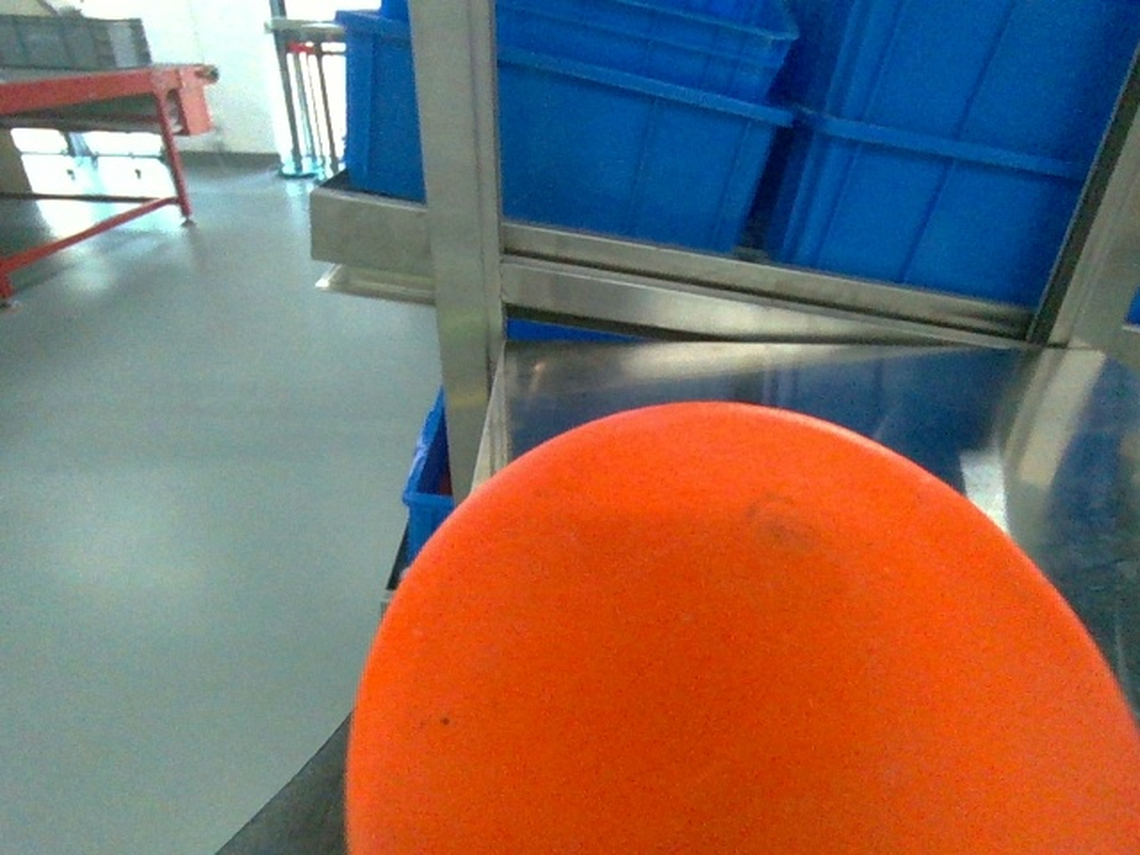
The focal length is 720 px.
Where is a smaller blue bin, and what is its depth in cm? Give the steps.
Position in the image: (877, 203)
Endpoints: (910, 283), (938, 138)
Apparent span = sqrt((938 - 910)**2 + (283 - 138)**2) = 148 px
Physical span ~ 15.0 cm
Distance from the camera = focal length * physical span / apparent span = 720 * 15.0 / 148 = 73.0 cm
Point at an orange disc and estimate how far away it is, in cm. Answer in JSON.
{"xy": [715, 627], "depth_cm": 6.9}
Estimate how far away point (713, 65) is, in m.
0.725
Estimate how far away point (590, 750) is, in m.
0.067
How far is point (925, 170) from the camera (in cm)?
72.5
